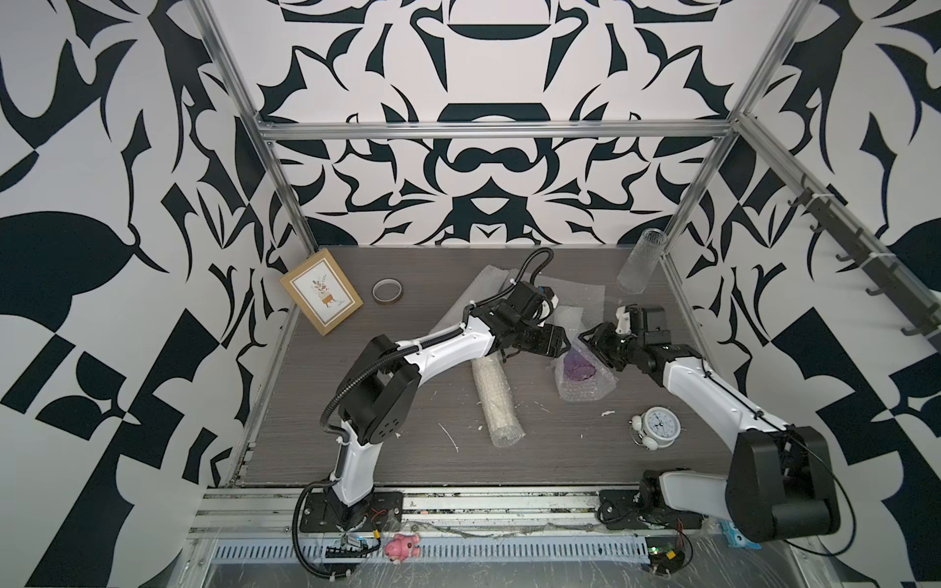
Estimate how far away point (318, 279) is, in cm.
98.3
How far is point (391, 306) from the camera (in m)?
1.074
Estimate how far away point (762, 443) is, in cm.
42.8
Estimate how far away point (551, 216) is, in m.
1.181
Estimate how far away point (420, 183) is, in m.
1.090
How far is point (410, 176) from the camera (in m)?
1.070
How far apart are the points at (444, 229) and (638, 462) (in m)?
0.835
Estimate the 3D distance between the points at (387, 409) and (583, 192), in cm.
89.1
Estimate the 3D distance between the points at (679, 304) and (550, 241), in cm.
44.2
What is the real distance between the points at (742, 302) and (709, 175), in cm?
36.3
